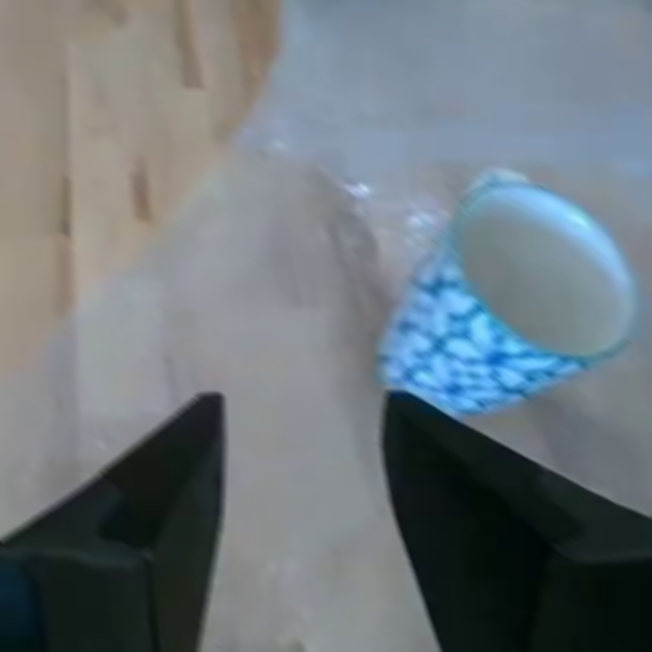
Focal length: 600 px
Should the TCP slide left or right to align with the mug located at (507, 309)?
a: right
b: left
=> a
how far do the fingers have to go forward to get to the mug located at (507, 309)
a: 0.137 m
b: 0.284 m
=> a
